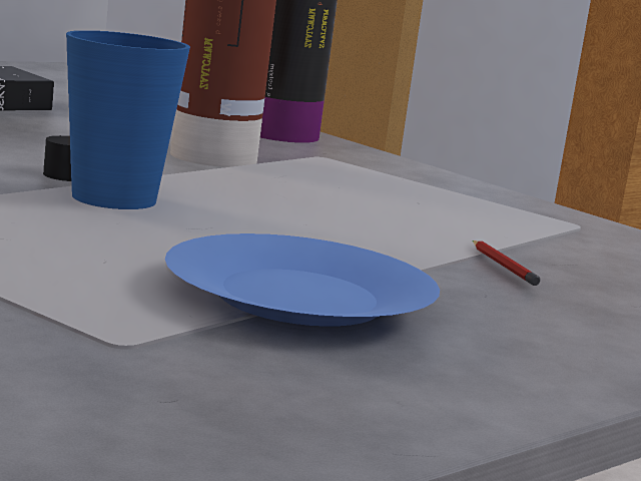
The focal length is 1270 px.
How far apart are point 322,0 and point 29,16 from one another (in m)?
0.47

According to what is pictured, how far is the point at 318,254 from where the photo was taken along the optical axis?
0.79 meters

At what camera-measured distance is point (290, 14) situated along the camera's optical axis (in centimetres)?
119.8

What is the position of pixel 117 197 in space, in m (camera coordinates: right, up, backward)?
(-0.140, 0.029, -0.875)

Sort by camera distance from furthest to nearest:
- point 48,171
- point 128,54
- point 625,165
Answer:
1. point 625,165
2. point 48,171
3. point 128,54

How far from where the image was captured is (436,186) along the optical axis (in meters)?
1.11

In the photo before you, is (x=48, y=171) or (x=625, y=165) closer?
(x=48, y=171)

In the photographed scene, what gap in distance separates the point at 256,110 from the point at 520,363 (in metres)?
0.47

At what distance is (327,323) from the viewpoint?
2.242 ft

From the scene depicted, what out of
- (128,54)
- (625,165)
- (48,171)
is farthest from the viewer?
(625,165)

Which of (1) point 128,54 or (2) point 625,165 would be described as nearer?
(1) point 128,54

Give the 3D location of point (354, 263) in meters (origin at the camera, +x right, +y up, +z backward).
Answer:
(0.020, -0.014, -0.778)

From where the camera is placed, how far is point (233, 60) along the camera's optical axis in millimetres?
1051

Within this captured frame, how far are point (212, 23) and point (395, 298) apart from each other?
15.94 inches

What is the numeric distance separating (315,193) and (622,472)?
1.26 meters

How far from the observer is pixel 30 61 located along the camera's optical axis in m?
1.54

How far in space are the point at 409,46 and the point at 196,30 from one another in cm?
168.4

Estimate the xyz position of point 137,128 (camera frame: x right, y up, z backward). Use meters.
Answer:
(-0.124, 0.076, -0.861)

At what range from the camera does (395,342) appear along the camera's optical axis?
68.3 cm

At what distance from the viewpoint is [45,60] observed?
5.088 ft

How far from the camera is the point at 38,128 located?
1133mm

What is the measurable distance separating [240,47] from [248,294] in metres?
0.39
